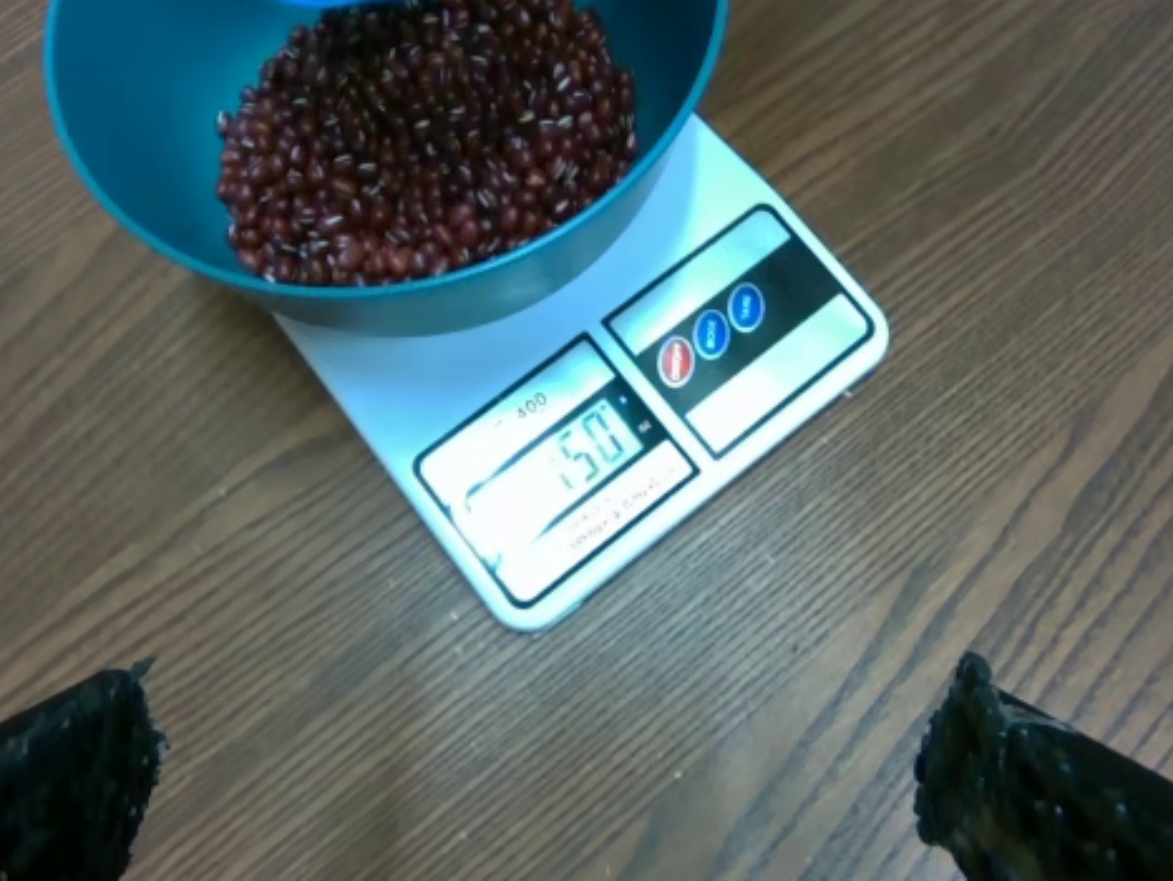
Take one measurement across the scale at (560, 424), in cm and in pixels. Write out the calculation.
True size ≈ 15.1 cm
Edges: (398, 486), (783, 203)
Size in pixels = √((783 − 398)² + (486 − 203)²) = 478 px
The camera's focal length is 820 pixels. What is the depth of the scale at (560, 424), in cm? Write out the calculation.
Depth = focal length × true size ÷ size in pixels = 820 × 15.1 ÷ 478 = 25.9 cm
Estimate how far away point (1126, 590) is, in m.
0.24
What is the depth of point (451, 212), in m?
0.23
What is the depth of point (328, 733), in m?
0.24
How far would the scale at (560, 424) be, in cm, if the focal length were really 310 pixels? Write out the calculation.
Depth = focal length × true size ÷ size in pixels = 310 × 15.1 ÷ 478 = 9.8 cm
